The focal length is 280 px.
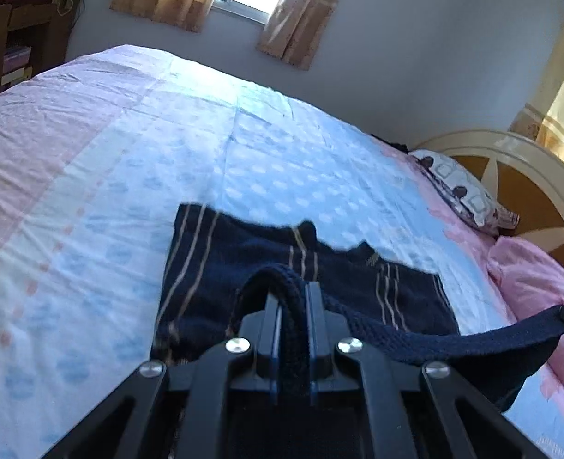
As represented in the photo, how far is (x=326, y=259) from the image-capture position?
15.25 inches

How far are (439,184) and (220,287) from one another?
119.9 centimetres

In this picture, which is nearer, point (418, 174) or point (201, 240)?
point (201, 240)

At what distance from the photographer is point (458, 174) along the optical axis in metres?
1.102

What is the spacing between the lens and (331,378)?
7.0 centimetres

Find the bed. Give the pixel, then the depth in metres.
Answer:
[72, 144], 0.348 metres

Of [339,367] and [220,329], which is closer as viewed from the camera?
[339,367]

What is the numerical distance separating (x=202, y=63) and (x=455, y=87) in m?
1.875

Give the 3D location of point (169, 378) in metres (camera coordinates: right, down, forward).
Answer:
(-0.033, 0.043, 0.068)

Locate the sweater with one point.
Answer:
(303, 273)

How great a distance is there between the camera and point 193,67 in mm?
967

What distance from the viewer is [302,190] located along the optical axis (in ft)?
1.858

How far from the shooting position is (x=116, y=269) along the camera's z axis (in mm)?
262

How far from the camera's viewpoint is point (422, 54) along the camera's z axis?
182.1cm

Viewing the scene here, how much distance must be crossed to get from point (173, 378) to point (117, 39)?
93.11 inches

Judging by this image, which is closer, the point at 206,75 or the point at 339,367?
the point at 339,367

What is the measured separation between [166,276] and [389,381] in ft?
0.831

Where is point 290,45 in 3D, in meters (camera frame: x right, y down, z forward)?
(0.045, -1.281, 1.678)

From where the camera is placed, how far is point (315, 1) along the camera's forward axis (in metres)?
1.472
